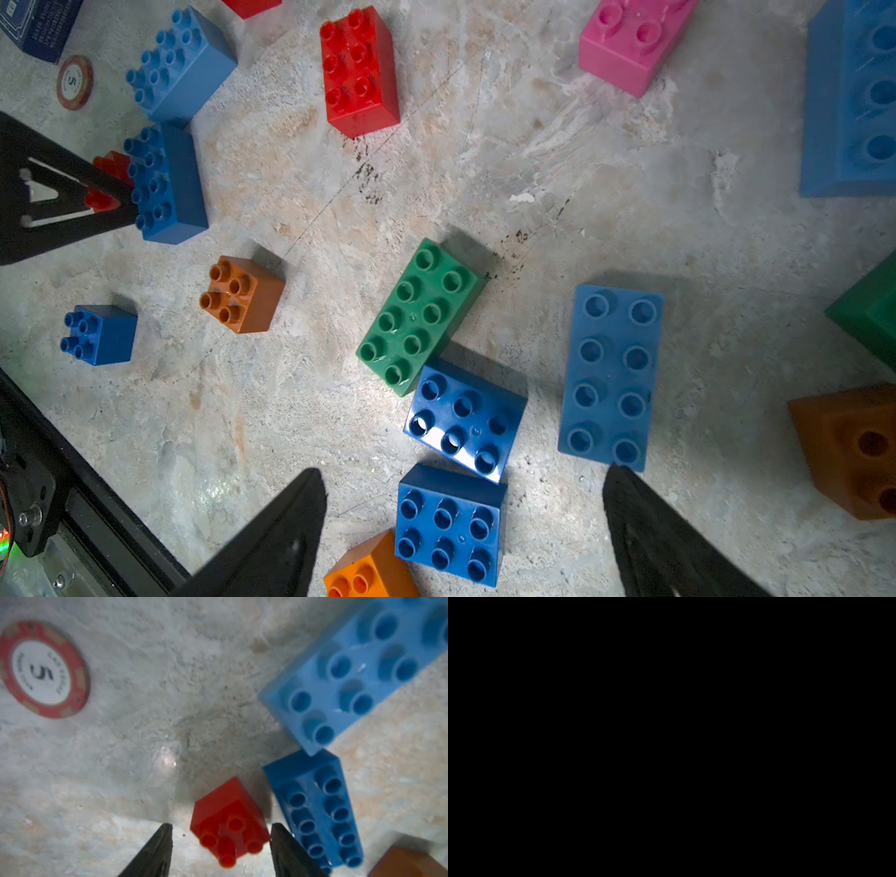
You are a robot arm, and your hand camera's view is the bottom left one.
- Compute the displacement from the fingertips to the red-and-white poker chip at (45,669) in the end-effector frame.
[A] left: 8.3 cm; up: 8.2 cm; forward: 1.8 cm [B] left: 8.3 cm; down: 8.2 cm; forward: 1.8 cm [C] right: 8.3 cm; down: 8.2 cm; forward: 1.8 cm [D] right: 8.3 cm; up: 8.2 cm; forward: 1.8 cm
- [A]
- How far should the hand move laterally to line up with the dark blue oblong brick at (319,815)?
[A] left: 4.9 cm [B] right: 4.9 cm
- [B]
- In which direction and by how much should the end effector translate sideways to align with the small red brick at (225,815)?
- Right: 0.2 cm
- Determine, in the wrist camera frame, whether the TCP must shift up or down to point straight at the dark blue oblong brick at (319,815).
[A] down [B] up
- [B]
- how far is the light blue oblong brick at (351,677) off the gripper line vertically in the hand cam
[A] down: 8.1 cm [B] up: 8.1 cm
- [B]
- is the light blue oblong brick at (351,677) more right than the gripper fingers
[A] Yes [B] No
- [A]
